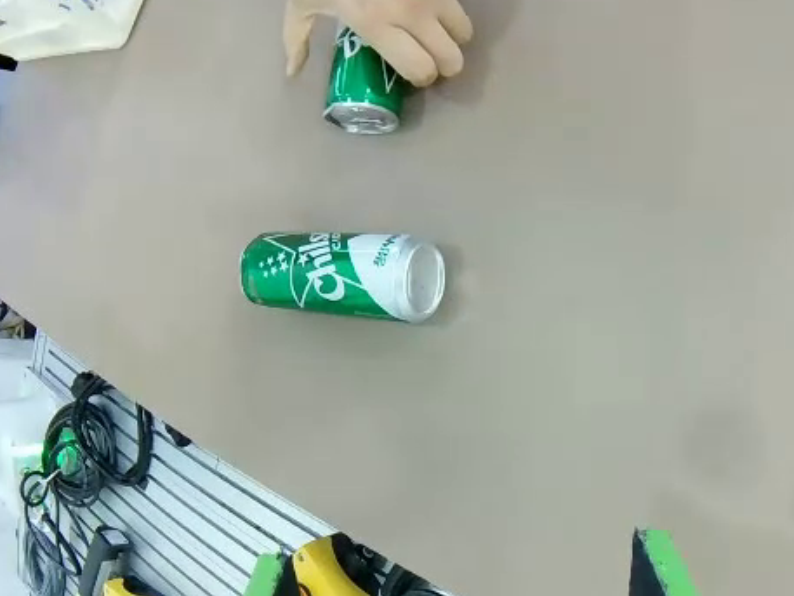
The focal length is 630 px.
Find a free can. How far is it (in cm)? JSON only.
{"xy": [343, 273], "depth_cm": 35.9}
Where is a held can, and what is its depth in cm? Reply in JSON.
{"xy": [360, 92], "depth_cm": 36.2}
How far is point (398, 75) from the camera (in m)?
0.374
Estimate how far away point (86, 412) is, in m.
0.752
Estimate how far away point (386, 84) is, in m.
0.368
